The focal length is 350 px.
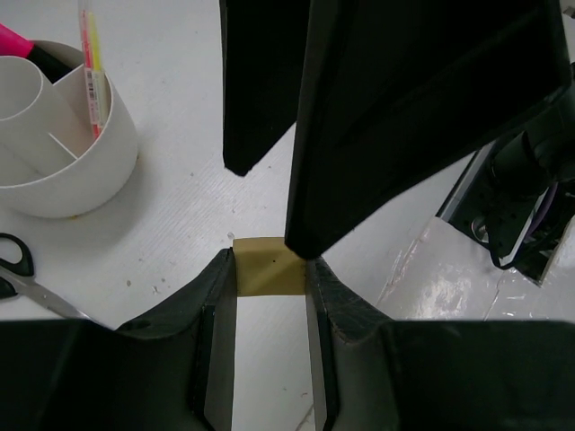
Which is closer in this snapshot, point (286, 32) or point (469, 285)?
point (286, 32)

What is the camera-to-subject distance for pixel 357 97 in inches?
3.10

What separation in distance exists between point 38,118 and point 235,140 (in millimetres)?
215

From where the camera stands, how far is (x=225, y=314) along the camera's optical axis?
3.21 inches

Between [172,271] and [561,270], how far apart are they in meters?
0.411

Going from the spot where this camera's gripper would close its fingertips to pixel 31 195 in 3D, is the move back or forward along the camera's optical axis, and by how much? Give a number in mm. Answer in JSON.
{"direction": "forward", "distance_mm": 131}

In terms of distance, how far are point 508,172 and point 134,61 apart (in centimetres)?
45.1

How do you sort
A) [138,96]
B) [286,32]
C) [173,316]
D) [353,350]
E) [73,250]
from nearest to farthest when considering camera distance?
[353,350] → [173,316] → [286,32] → [73,250] → [138,96]

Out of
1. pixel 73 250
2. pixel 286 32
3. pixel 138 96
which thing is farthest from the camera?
pixel 138 96

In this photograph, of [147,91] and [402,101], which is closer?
[402,101]

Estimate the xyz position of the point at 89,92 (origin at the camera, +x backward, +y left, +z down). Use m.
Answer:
(-0.307, 0.177, -0.114)

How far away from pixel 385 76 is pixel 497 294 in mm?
359

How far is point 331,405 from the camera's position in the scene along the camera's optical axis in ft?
0.099

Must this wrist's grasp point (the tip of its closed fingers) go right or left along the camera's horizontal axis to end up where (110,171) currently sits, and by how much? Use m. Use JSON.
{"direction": "left", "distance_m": 0.157}

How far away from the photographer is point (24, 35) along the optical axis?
0.428m

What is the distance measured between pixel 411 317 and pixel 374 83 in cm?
31.3

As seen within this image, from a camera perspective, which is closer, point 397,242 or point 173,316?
point 173,316

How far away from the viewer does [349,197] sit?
3.69 inches

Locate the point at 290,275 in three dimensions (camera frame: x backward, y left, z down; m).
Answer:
(-0.112, 0.000, 0.017)

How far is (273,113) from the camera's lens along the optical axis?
153 millimetres

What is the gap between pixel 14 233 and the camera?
347 millimetres

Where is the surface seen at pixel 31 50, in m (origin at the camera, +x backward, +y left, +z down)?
(-0.307, 0.227, -0.150)

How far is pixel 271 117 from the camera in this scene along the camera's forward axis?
0.153 meters

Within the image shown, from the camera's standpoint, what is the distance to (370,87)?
0.258ft

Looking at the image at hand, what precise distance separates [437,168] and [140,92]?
409mm

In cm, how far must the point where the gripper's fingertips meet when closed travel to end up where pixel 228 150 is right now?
5.1

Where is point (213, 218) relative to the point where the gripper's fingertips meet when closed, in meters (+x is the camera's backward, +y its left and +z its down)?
(-0.218, 0.074, -0.018)
